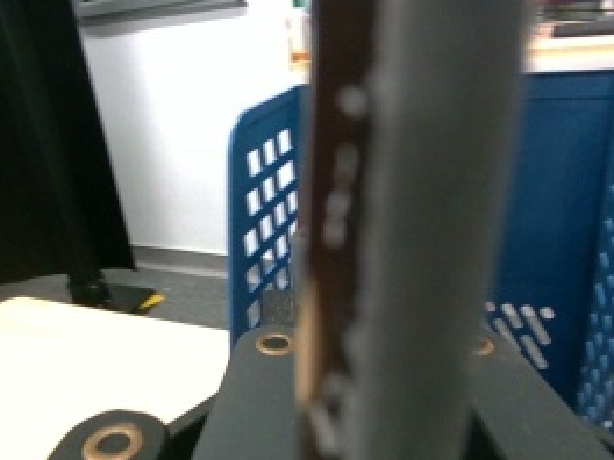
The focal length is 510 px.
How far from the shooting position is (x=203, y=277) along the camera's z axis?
194.9 cm

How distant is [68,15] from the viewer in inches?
53.97

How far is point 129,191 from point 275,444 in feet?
6.427

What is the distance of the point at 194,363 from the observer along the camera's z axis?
1.658 ft

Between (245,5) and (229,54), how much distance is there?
5.85 inches

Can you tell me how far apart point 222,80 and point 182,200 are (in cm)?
49.1

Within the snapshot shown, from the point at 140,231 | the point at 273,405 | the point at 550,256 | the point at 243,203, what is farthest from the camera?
the point at 140,231

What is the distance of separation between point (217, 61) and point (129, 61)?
1.064 ft

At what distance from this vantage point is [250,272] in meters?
0.256

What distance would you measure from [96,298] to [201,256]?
0.401 metres

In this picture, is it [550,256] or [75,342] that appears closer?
[550,256]

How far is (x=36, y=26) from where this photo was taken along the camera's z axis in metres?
1.400

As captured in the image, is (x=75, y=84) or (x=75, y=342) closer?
(x=75, y=342)

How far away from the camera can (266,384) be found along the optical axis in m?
0.065

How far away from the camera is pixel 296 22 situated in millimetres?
1406

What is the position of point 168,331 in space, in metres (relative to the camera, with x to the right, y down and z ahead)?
(-0.154, 0.113, 0.560)

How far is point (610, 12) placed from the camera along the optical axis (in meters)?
1.477

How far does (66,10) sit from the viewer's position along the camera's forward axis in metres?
1.366

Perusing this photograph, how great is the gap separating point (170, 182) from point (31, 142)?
470mm

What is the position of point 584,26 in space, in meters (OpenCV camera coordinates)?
(0.771, -0.566, 1.406)

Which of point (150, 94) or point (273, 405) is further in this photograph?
point (150, 94)

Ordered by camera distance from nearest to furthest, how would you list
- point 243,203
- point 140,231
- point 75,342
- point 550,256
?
point 243,203 < point 550,256 < point 75,342 < point 140,231

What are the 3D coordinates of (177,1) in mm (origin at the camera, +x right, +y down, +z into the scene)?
(-382, -677, 1480)
